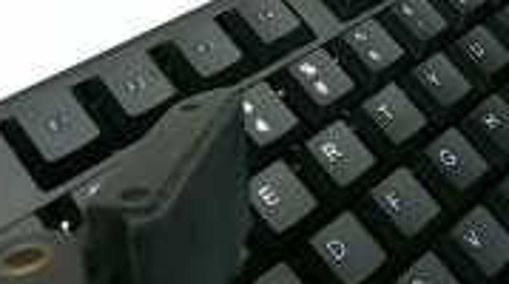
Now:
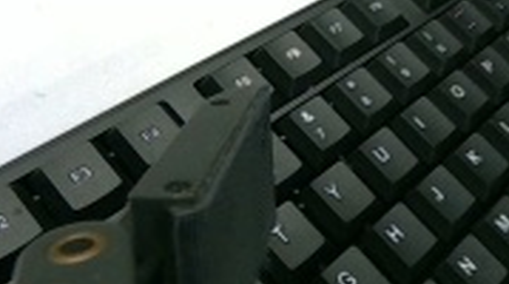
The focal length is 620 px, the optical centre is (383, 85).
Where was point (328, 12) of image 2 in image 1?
out of view
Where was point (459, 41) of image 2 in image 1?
out of view
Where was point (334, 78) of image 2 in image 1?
out of view
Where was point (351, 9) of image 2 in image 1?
out of view
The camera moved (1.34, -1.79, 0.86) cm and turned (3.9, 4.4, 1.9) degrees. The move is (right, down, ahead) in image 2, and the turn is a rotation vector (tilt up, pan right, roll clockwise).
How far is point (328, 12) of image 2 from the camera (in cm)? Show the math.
Same point in image 1: out of view, so can't triangulate
Depth ≈ 19.7 cm
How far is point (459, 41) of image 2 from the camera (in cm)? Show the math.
Same point in image 1: out of view, so can't triangulate
Depth ≈ 21.1 cm
